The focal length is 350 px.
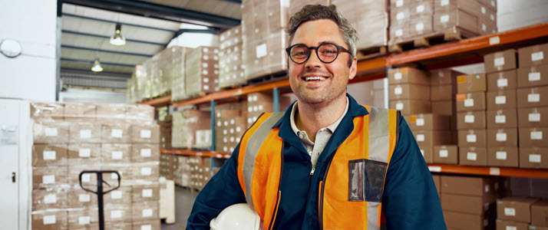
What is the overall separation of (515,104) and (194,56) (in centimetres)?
660

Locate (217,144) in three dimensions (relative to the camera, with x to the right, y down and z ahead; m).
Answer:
(-1.22, 0.64, 7.63)

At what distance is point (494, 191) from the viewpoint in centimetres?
388

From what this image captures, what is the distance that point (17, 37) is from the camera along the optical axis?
405cm

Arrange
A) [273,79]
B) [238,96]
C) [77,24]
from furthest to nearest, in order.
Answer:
[77,24] → [238,96] → [273,79]

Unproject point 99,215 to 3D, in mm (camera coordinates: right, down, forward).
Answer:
(-1813, 1048, 3650)

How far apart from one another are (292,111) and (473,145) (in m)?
2.74

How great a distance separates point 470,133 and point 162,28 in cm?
1383

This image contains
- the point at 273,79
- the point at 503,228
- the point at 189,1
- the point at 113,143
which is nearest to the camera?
the point at 503,228

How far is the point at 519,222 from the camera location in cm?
331

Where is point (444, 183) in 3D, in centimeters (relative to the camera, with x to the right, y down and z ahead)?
(187, 75, 386)

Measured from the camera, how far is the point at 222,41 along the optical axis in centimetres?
730

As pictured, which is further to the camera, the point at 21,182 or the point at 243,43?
the point at 243,43

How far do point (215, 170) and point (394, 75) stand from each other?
4.48 m

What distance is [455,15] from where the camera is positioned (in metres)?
3.59

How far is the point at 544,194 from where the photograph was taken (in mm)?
4176

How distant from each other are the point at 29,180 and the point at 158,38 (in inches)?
531

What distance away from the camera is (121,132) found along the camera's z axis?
161 inches

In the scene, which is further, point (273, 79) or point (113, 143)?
point (273, 79)

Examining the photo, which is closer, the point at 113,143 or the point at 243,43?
the point at 113,143

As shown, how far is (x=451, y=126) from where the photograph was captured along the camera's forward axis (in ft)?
13.8

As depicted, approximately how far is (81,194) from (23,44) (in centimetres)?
191

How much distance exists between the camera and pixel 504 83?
11.1 feet
